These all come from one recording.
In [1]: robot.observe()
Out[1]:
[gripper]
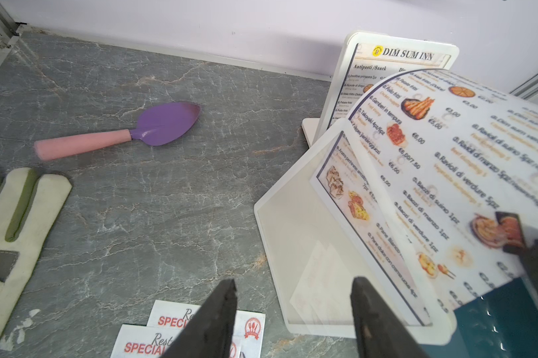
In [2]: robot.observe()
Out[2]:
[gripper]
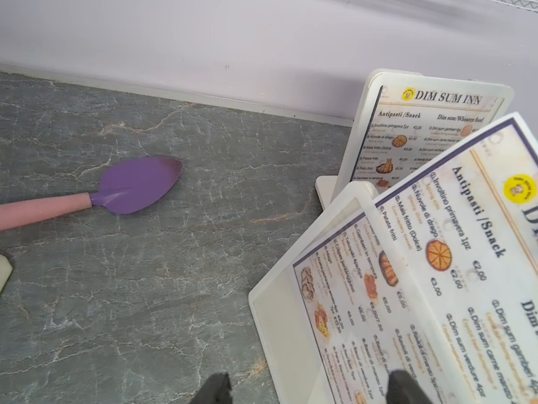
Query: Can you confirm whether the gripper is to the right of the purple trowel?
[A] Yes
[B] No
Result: A
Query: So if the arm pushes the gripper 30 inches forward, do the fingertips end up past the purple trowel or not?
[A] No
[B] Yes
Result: B
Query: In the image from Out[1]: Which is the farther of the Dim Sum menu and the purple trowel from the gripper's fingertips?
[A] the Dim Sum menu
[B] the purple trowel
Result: B
